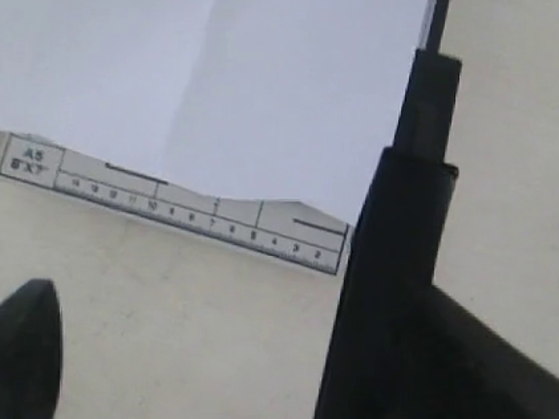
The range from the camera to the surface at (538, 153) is 32.7 cm.
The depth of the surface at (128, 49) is 31.2 cm.
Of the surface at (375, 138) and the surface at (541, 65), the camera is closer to the surface at (375, 138).
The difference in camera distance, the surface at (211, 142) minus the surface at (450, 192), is 13.5 cm.
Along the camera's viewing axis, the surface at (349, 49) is 29.5 cm out.
